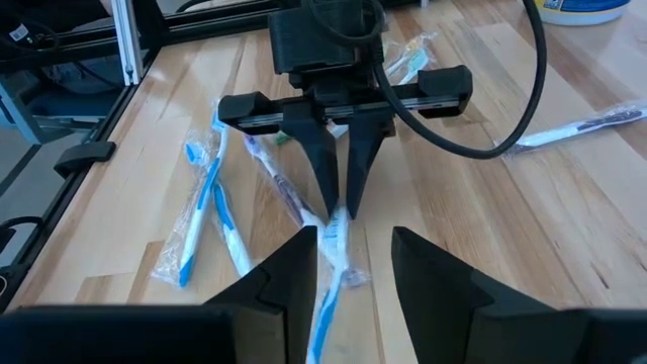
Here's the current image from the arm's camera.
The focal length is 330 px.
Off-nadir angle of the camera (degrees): 42
